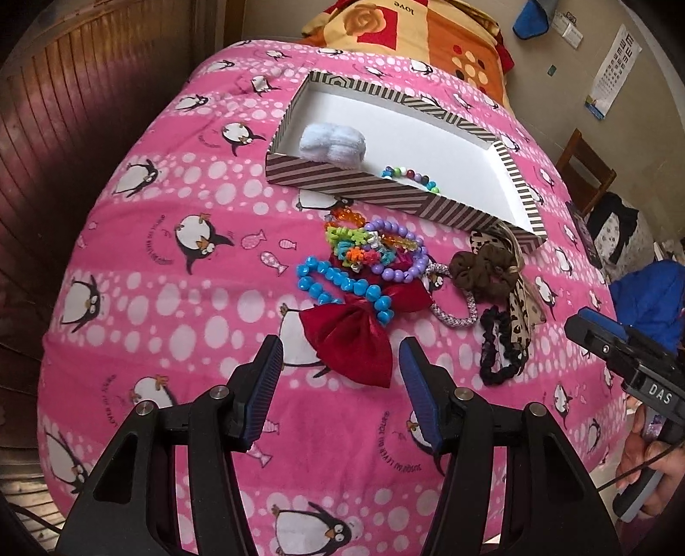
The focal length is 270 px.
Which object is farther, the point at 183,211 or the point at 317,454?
the point at 183,211

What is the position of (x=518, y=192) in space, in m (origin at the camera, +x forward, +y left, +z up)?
(0.311, -0.256, 0.125)

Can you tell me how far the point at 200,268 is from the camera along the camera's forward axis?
0.176 metres

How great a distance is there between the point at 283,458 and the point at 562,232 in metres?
0.534

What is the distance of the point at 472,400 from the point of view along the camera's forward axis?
0.234ft

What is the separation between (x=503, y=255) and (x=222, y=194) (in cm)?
26.8

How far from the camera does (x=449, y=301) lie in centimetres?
21.8

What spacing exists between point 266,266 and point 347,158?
0.339ft

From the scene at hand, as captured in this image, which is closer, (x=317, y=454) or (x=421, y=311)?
(x=317, y=454)

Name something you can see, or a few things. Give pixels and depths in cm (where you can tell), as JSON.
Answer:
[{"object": "wooden wall panel", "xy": [63, 128]}, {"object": "multicoloured bead bracelet", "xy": [412, 177]}, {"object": "pale blue scrunchie", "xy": [333, 143], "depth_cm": 18.5}, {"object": "pink penguin blanket", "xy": [171, 278], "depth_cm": 16.4}, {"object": "chair", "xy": [584, 166]}, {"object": "striped shallow box", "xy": [388, 199], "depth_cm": 23.3}]

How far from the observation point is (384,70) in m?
0.401

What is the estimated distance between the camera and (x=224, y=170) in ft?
0.724

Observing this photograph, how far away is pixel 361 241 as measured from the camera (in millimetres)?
189

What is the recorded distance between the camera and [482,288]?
0.687 feet

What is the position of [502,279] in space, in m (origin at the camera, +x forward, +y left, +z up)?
(0.225, -0.156, -0.001)

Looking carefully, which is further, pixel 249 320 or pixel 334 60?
pixel 334 60

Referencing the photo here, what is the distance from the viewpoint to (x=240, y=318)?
0.168 meters

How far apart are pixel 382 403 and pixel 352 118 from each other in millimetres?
332
